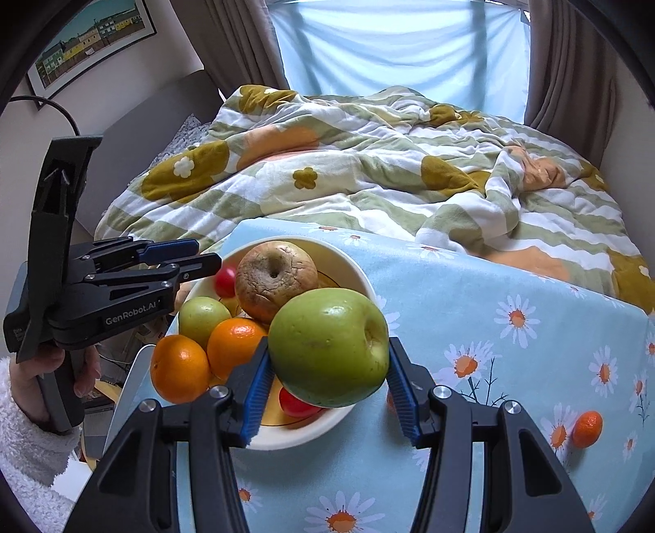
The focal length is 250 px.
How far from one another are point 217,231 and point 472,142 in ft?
2.732

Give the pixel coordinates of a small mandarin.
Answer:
[587, 428]

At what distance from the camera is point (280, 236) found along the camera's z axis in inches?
9.99

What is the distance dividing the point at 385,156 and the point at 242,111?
629 millimetres

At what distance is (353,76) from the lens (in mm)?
1022

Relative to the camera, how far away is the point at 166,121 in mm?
882

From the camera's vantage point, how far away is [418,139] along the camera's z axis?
714 millimetres

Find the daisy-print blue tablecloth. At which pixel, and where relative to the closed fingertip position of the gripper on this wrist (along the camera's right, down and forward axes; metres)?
(511, 270), offset (0.202, -0.047, 0.095)

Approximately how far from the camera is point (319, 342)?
8.6cm

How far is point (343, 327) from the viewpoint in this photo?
0.088 meters

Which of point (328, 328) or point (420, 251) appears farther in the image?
point (420, 251)

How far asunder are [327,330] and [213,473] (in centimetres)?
6.0

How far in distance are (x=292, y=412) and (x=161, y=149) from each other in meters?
1.321

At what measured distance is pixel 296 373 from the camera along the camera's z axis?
0.090 m

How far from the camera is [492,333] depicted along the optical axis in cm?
19.3

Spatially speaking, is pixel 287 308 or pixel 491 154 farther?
pixel 491 154

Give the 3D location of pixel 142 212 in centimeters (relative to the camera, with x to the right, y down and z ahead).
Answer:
(-62.2, -22.6, 65.1)

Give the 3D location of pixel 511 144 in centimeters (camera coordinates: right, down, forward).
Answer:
(60.1, -44.5, 56.8)

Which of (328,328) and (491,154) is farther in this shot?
(491,154)

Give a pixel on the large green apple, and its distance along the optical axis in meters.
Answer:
(329, 346), 0.085 meters
